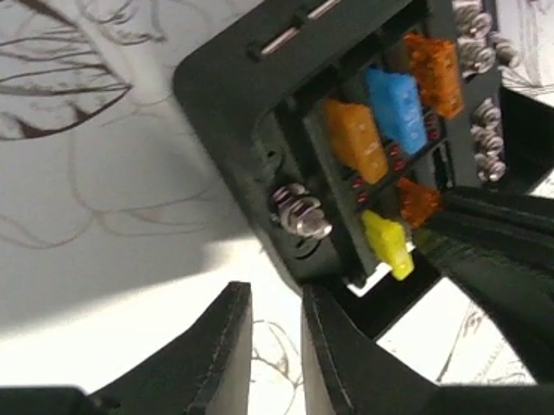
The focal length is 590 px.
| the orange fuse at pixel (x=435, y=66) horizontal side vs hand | right |
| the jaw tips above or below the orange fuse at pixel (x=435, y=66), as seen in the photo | below |
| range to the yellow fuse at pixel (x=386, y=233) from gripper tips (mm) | 36 |
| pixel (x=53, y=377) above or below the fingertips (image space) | below |
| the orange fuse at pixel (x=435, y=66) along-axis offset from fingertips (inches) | 1.0 |
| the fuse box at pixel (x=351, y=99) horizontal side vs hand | right |
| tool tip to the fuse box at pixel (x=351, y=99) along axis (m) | 0.017 |
